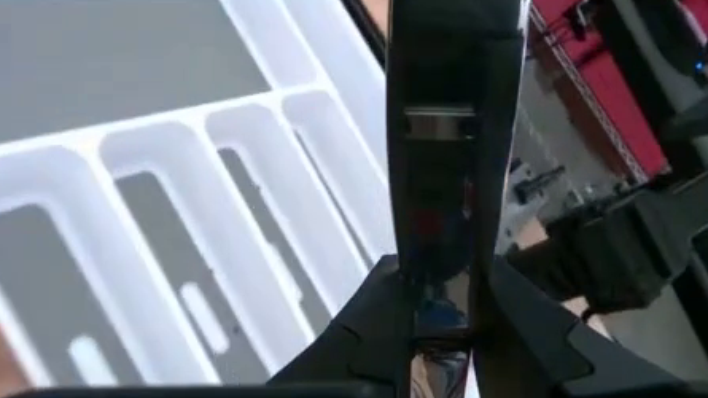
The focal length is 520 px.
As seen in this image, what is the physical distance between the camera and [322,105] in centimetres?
38.6

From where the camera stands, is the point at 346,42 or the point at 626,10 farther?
the point at 626,10

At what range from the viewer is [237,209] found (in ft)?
0.988

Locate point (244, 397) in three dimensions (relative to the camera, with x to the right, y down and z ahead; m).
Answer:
(-0.007, 0.013, 0.035)

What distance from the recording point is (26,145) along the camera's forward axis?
0.231m

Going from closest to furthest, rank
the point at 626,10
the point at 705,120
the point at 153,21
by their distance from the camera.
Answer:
the point at 705,120, the point at 153,21, the point at 626,10

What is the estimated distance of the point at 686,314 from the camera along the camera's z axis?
0.735 meters

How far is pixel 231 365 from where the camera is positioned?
0.909 ft

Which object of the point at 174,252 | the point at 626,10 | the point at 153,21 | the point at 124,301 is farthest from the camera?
the point at 626,10

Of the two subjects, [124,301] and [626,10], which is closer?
[124,301]

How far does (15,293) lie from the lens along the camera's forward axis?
0.229m

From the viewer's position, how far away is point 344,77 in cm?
44.3

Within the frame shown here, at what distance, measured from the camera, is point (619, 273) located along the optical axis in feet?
1.190

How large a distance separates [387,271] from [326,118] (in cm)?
30.2

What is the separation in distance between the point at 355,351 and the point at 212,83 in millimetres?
328

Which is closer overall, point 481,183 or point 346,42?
point 481,183

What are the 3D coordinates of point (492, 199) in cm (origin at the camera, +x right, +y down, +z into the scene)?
(2.2, 0.0, 8.1)

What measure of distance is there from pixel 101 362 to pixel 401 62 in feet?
0.729

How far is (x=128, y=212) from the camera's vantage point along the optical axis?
0.867 ft

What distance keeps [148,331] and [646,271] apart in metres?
0.328

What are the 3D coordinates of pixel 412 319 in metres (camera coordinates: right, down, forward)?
(0.009, 0.018, 0.078)

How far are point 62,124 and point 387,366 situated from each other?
278mm

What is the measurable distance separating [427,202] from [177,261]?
22.9 cm
